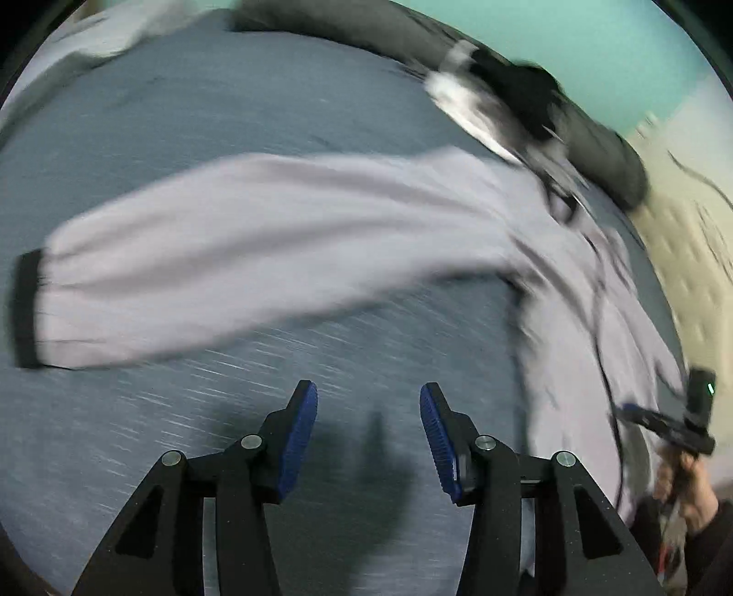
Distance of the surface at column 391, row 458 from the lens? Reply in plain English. That's 162mm.
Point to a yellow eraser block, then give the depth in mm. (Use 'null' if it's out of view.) null
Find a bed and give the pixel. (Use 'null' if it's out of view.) column 183, row 137
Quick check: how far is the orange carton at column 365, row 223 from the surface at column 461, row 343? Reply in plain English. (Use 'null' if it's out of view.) null
